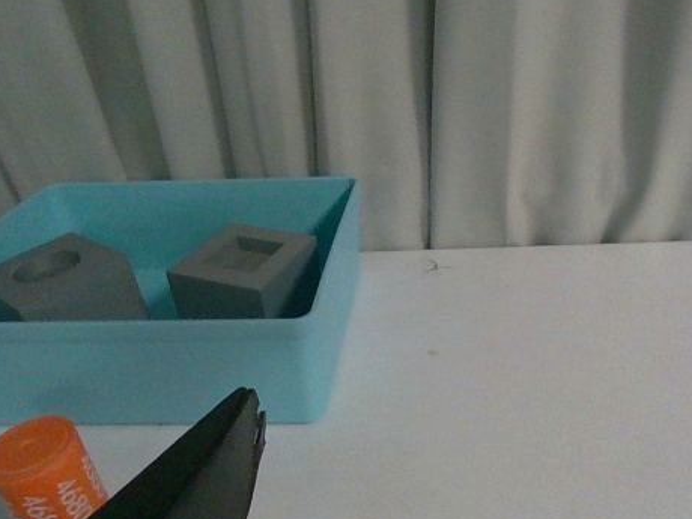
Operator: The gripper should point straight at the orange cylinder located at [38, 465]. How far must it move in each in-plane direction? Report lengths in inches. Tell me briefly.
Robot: You'd go 8.7 inches left and 7.4 inches down.
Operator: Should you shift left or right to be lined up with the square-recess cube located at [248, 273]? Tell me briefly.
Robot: Left, as far as I can tell.
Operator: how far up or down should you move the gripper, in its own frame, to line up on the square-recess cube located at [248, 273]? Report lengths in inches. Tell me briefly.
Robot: Shift 7.1 inches down.
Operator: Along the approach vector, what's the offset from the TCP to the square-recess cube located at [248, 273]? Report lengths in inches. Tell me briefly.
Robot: I'd say 13.0 inches.
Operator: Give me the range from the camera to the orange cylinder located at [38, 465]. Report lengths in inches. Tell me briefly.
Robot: It's 12.7 inches away.
